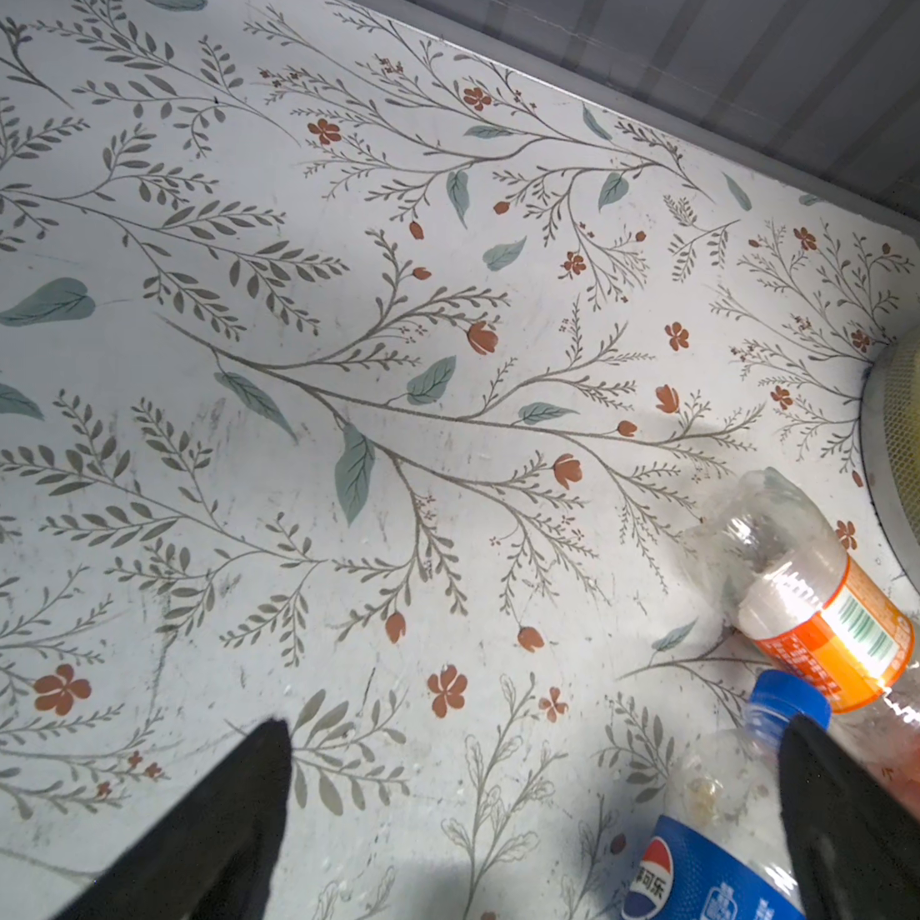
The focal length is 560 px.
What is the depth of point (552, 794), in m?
0.23
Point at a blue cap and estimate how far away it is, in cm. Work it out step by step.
Pixel: (784, 698)
Opposite edges: (771, 746), (803, 680)
Apparent span = sqrt((803 - 771)^2 + (746 - 680)^2) = 73 px
Physical span: about 2.9 cm
Depth = focal length * physical span / apparent span = 560 * 2.9 / 73 = 22.2 cm
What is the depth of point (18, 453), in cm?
20.1
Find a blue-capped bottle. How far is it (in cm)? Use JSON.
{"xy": [712, 879], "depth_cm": 18.6}
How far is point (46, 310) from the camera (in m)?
0.22
